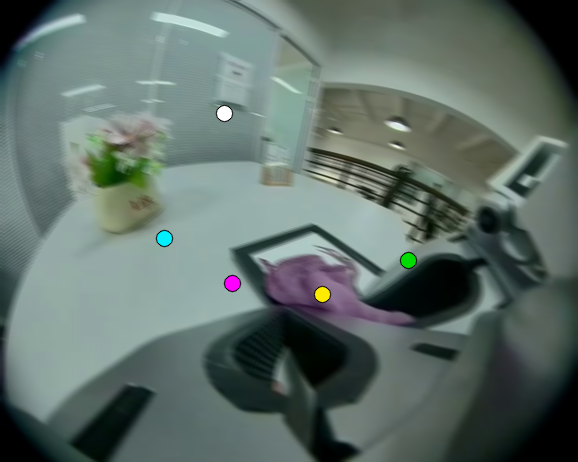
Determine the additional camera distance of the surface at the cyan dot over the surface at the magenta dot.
It's 3.0 centimeters farther away.
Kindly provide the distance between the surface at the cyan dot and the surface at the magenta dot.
That's roughly 13.2 centimeters.
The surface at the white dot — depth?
Maybe 104.6 centimeters.
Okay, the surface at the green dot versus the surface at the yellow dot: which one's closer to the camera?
It's the surface at the yellow dot.
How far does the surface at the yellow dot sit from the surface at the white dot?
~163.7 centimeters
